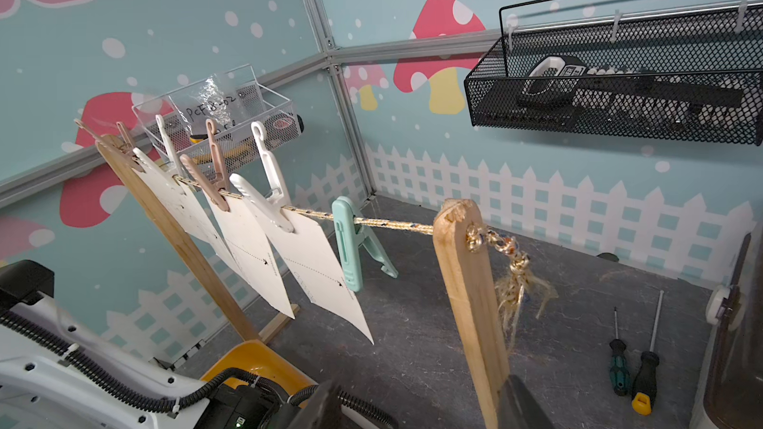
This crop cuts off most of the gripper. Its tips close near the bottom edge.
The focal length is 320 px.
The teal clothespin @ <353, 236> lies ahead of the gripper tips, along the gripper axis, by 113 millimeters.
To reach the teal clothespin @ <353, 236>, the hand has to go left.
